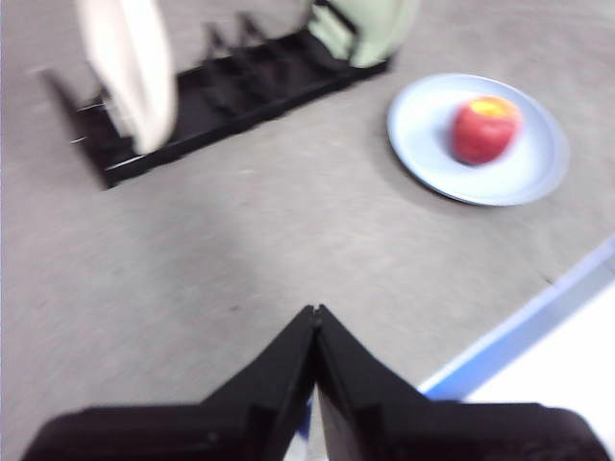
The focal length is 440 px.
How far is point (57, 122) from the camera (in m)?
0.532
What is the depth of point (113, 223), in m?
0.463
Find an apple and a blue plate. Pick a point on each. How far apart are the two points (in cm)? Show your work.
Apple: pixel (487, 122), depth ≈ 46.9 cm
Blue plate: pixel (530, 168), depth ≈ 51.3 cm
Gap across the image ≈ 8.0 cm
Depth gap = 51.3 - 46.9 = 4.4 cm
Total distance = √(gap across the image² + depth gap²) = √(8.0² + 4.4²) = 9.1 cm
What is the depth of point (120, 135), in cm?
49.6
